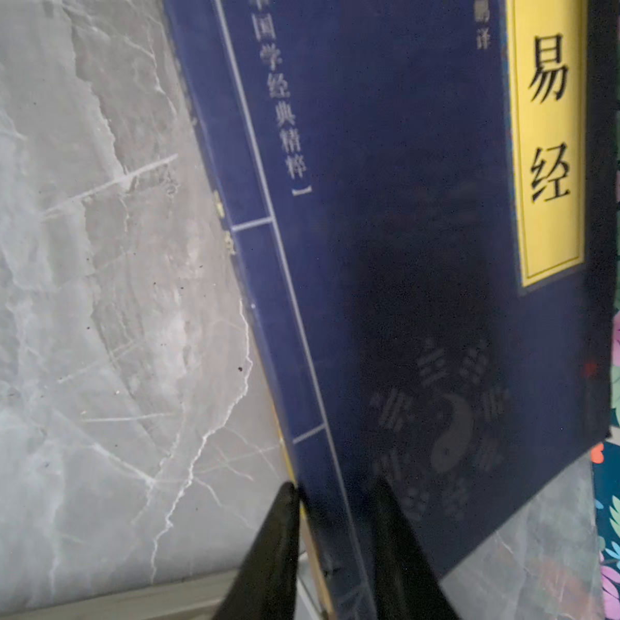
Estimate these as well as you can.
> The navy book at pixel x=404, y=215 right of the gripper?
Yes
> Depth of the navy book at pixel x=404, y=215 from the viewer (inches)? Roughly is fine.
~4 in
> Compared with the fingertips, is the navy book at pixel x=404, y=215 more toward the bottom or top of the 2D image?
Top
